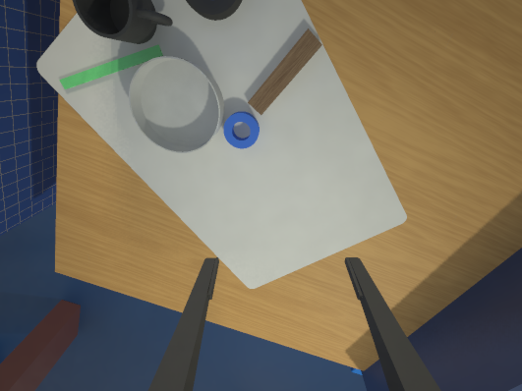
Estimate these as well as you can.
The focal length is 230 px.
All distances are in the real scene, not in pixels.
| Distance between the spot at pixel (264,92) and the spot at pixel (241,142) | 90 millimeters |
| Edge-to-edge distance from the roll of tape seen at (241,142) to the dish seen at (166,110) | 6 millimeters |
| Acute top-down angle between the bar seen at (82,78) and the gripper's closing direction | 14° |
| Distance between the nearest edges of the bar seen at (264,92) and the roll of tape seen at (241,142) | 11 millimeters |
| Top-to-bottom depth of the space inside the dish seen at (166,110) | 30 millimeters |
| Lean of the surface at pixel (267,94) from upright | 90° |
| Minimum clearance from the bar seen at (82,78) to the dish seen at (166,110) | 7 millimeters |
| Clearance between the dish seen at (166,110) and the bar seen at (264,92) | 41 millimeters |
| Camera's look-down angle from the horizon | 62° |
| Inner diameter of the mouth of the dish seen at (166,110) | 140 millimeters |
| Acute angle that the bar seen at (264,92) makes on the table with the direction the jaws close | 47° |
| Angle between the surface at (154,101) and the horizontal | 0° |
